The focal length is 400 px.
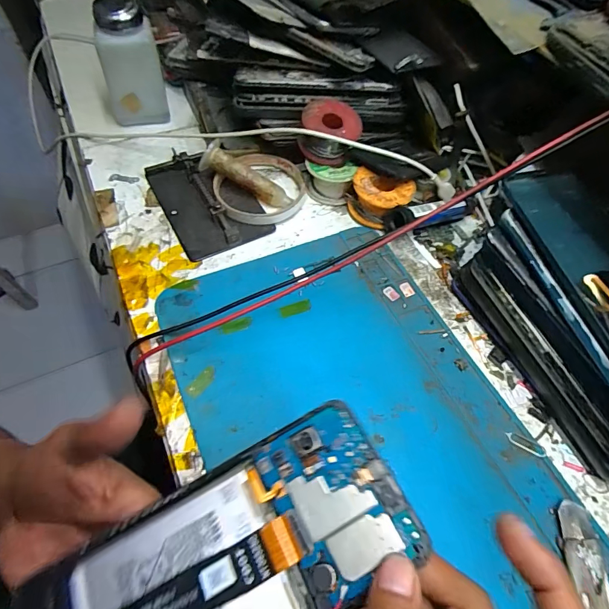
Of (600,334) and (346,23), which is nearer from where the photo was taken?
(600,334)

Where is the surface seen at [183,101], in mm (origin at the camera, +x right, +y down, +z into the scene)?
(-144, -240, 469)

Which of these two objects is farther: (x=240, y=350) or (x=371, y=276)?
(x=371, y=276)

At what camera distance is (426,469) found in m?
0.25

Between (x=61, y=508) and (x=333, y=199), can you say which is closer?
(x=61, y=508)

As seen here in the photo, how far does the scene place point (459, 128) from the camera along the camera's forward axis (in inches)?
14.17

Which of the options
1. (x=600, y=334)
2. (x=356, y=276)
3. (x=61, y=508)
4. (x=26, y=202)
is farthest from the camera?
(x=26, y=202)

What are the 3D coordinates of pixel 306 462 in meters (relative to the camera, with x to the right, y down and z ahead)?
(0.001, 0.069, 0.173)

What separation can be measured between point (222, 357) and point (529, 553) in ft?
0.67

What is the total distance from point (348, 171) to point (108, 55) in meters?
0.24

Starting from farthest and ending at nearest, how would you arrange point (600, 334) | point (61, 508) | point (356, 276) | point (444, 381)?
point (356, 276) → point (444, 381) → point (600, 334) → point (61, 508)

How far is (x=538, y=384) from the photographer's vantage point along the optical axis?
11.13 inches

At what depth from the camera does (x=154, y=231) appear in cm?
34.0

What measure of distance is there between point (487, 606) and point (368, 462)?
0.205 feet

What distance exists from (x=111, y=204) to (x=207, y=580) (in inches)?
12.22

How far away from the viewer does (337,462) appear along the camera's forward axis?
0.17m

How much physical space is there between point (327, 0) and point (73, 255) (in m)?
1.44

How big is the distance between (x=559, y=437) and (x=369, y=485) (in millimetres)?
179

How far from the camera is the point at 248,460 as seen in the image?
177 mm

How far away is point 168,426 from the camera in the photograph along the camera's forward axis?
0.25 metres

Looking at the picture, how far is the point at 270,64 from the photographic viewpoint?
15.21 inches

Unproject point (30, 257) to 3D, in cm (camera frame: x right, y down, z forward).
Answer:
(-98.4, -17.0, 142.3)

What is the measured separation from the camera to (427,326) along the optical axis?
30.6 centimetres
